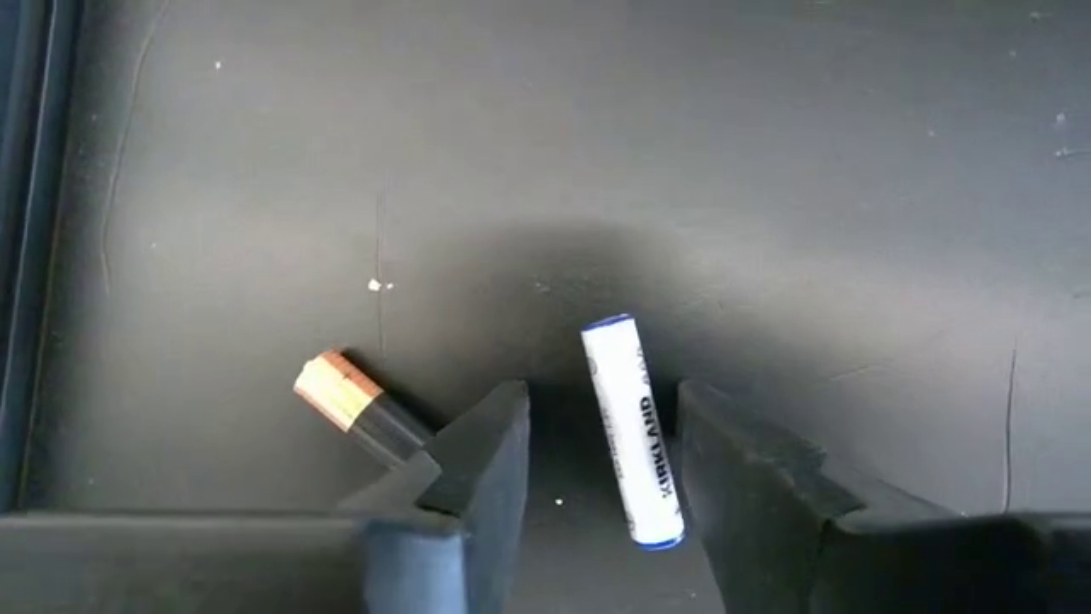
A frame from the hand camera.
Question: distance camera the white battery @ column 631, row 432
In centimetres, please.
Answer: Somewhere near 10.6 centimetres.

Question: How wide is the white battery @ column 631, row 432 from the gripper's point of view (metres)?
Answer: Just about 0.011 metres.

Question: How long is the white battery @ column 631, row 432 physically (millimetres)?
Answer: Around 46 millimetres long.

